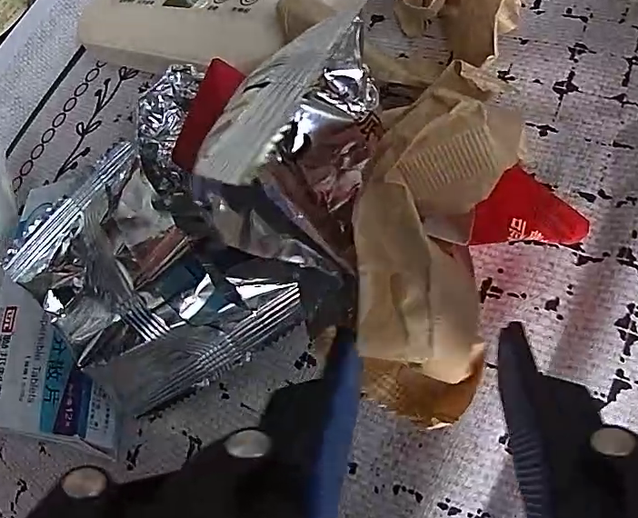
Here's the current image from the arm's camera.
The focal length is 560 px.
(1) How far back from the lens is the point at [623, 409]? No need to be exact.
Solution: 0.13 metres
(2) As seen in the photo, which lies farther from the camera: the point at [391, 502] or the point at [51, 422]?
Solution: the point at [51, 422]
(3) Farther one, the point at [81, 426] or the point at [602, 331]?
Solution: the point at [81, 426]
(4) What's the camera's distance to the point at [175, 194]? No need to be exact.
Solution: 0.17 metres
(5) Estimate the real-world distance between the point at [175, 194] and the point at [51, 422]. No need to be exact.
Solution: 0.09 metres
